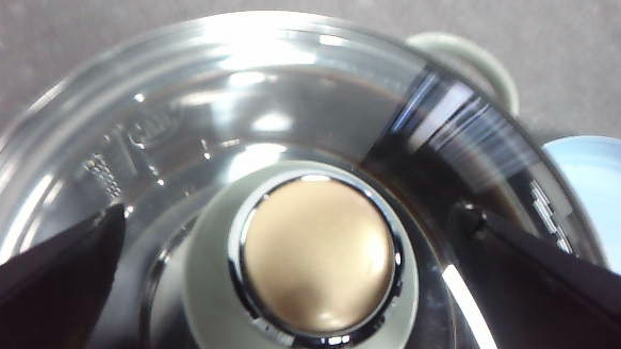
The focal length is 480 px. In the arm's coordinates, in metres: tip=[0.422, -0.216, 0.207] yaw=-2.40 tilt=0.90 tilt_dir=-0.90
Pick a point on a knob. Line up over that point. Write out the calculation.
Knob: pixel (315, 252)
Where the gripper would land: (289, 217)
Gap right in the image ≈ 0.006 m
Gap up in the image ≈ -0.010 m
Image right, in the arm's axes = (cos(yaw), sin(yaw)) = (cos(-2.40), sin(-2.40)) = (-0.737, -0.675)
Image up, in the arm's axes = (-sin(yaw), cos(yaw)) = (0.675, -0.737)
Move = gap right * image right + gap up * image up = 0.006 * (-0.737, -0.675) + (-0.010) * (0.675, -0.737) = (-0.011, 0.003) m
Target = tip + move = (0.422, -0.216) + (-0.011, 0.003) = (0.411, -0.213) m
Distance to move = sqrt((-0.011)^2 + 0.003^2) = 0.011 m
Lined up before the move (within 0.02 m)? 0.011 < 0.02, so yes
